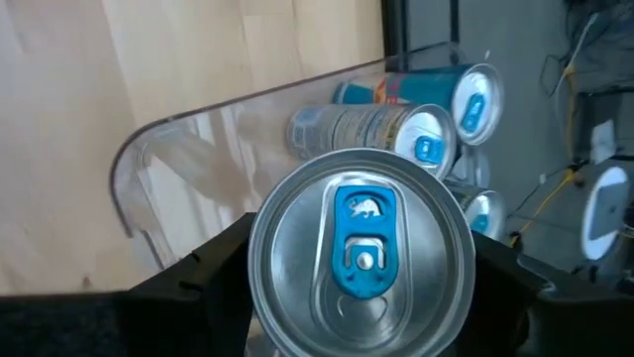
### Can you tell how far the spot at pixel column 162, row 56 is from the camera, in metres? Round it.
0.23

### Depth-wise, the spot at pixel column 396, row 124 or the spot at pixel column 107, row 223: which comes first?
spot at pixel column 396, row 124

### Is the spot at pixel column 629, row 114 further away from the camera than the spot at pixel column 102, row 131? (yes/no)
Yes.

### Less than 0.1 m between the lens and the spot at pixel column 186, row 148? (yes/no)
No.

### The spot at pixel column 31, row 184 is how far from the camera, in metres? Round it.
0.21

